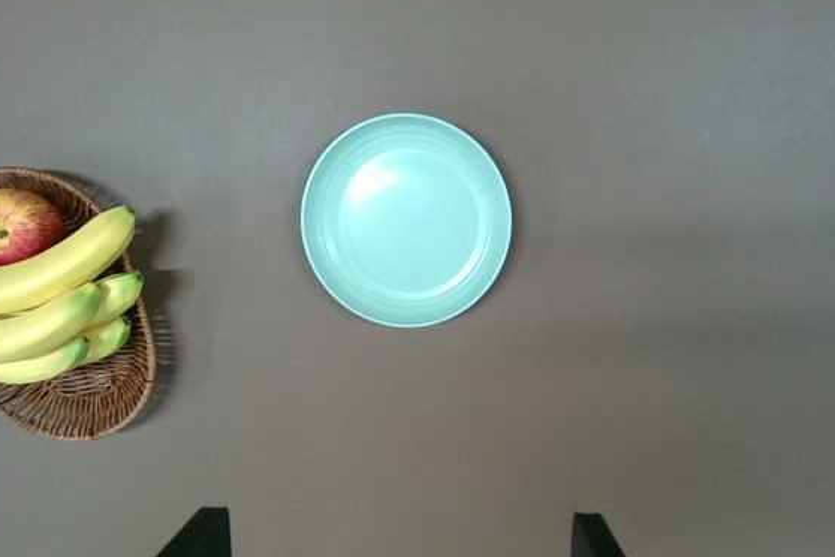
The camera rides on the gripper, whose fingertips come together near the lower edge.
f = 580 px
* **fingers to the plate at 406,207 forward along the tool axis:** 16 inches
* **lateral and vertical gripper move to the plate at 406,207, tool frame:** left: 1 inch and up: 6 inches
